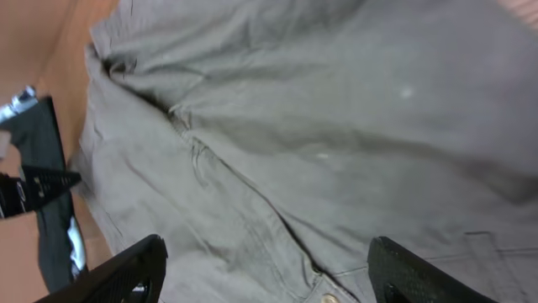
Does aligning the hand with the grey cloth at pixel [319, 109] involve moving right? Yes.
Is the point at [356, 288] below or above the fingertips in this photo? In the photo, the point at [356, 288] is below the fingertips.
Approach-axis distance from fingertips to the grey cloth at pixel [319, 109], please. Roughly 5.5 inches ahead of the tips.
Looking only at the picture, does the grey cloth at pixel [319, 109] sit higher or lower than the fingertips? The grey cloth at pixel [319, 109] is higher in the picture.
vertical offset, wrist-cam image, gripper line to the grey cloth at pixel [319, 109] 0.4 inches up in the tool frame.
